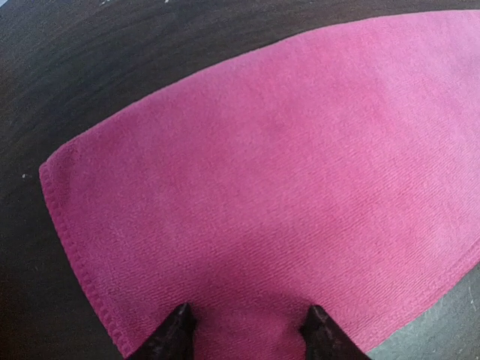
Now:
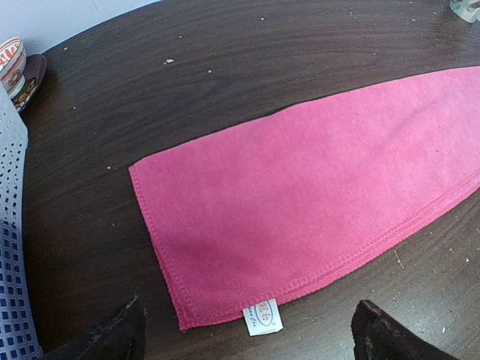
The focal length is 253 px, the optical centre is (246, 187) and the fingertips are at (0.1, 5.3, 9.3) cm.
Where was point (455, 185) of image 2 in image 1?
out of view
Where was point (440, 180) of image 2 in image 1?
out of view
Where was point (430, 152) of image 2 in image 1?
out of view
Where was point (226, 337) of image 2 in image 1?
out of view
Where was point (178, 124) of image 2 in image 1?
[112, 89]
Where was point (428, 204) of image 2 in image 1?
out of view
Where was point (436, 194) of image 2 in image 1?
out of view
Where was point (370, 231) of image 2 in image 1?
[451, 250]
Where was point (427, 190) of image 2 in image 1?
out of view
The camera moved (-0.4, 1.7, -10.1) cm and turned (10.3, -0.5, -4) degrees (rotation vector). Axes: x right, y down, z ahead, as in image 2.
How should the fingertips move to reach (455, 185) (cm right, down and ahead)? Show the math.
Same point in image 1: out of view, so can't triangulate
Depth ≈ 19.5 cm
Right of the camera ≈ 21.1 cm
Down from the camera ≈ -0.2 cm
Offset = (right, down, depth) − fingertips = (21.1, -0.2, 19.5) − (0.1, 5.3, 9.3) = (21.0, -5.5, 10.2) cm
Between the fingers? no
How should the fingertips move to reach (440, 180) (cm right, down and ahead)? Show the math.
Same point in image 1: out of view, so can't triangulate
Depth ≈ 19.6 cm
Right of the camera ≈ 18.9 cm
Down from the camera ≈ -0.7 cm
Offset = (right, down, depth) − fingertips = (18.9, -0.7, 19.6) − (0.1, 5.3, 9.3) = (18.8, -6.0, 10.3) cm
Between the fingers? no
